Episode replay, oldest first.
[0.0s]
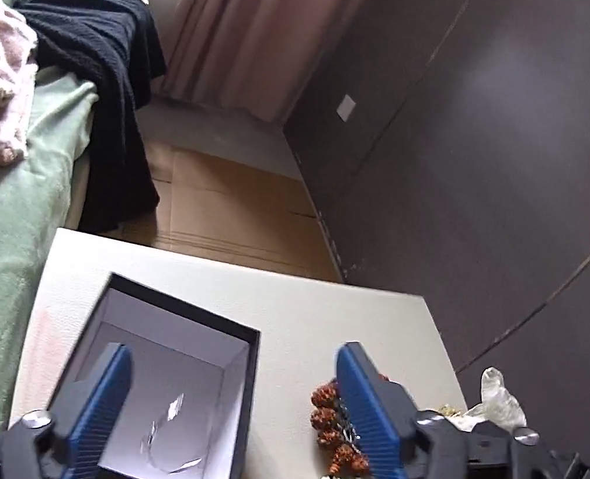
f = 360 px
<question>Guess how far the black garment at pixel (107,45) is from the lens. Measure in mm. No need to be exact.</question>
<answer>Approx. 509 millimeters</answer>
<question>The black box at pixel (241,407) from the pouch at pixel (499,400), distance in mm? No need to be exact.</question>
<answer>Approx. 152 millimeters</answer>
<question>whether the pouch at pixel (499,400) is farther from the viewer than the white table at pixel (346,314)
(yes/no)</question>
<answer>No</answer>
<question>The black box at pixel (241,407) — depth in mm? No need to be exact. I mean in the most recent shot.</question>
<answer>Approx. 184 millimeters</answer>
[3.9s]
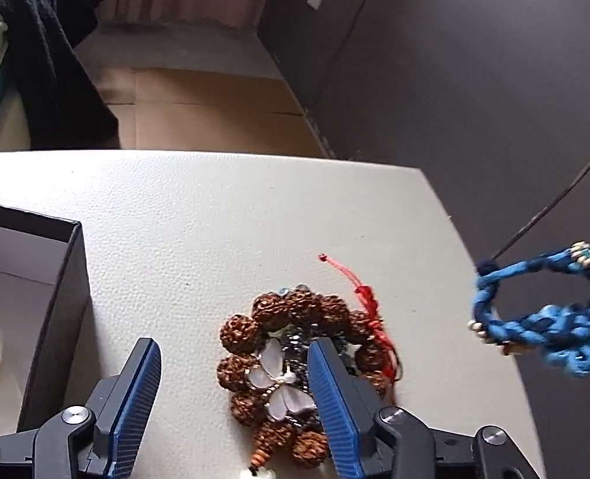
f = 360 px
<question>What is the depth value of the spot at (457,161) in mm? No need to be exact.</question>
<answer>Approx. 660 millimeters</answer>
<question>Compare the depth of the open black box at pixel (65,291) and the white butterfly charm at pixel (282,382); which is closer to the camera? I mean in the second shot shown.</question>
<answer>The open black box</answer>
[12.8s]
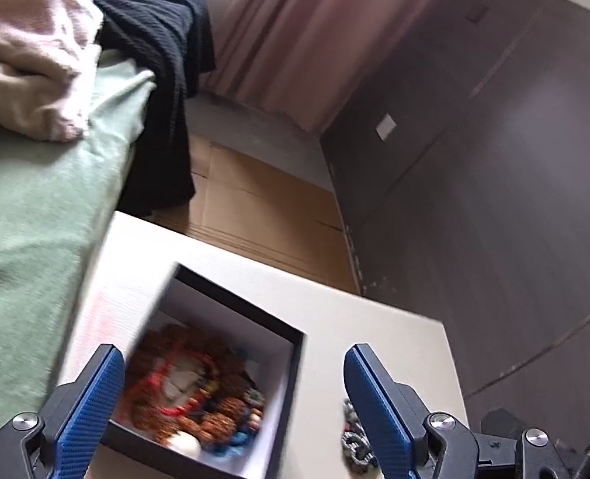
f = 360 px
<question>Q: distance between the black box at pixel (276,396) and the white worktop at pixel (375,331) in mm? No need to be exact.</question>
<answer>Approx. 190 millimeters</answer>
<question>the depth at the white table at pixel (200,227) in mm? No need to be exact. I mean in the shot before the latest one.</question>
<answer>Approx. 204 millimeters</answer>
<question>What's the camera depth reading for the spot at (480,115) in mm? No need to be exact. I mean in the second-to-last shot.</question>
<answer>Approx. 598 millimeters</answer>
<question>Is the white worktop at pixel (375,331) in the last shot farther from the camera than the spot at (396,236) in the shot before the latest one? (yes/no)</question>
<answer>Yes</answer>
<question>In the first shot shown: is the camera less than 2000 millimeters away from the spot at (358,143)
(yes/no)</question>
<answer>Yes</answer>
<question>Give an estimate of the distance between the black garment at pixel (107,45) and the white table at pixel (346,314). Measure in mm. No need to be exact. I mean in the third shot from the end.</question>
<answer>Approx. 587 millimeters</answer>
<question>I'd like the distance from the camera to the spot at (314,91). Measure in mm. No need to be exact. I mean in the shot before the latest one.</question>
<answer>Approx. 1103 millimeters</answer>
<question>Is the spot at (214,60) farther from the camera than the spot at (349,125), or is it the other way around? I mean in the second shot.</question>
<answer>The spot at (214,60)</answer>
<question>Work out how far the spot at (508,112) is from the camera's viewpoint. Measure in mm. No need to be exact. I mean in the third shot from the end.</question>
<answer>Approx. 714 millimeters</answer>
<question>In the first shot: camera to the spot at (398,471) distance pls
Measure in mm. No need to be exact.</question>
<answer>Approx. 68 millimeters</answer>
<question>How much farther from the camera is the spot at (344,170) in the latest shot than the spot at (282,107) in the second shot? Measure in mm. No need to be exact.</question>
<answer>352 millimeters</answer>
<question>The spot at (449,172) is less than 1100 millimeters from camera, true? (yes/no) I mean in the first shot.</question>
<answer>Yes</answer>
